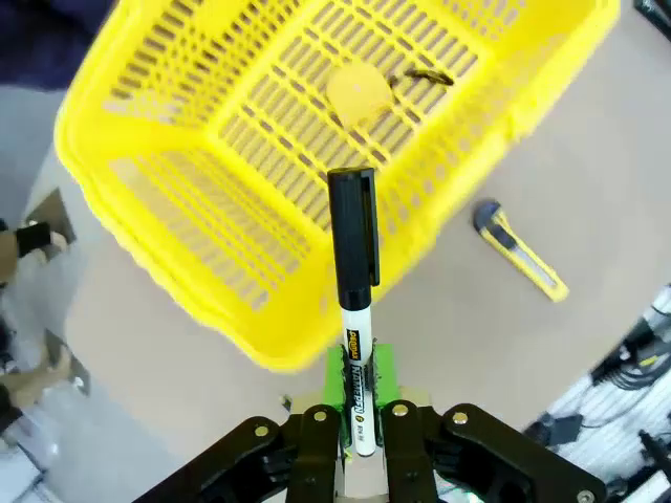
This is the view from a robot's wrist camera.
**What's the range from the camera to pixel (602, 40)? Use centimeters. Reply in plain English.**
The z-distance from the camera to pixel (602, 40) is 30.5 cm.

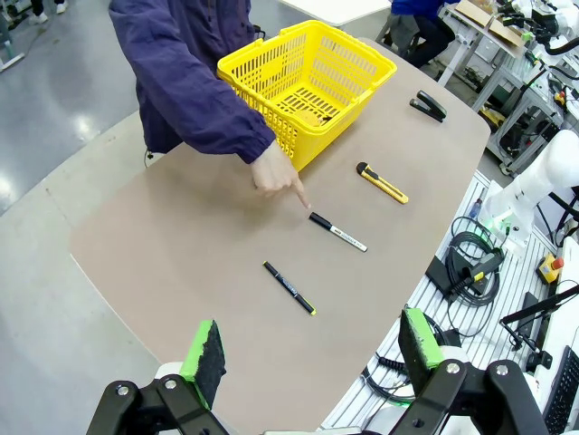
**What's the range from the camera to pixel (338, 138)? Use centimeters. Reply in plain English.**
The z-distance from the camera to pixel (338, 138) is 79.7 cm.

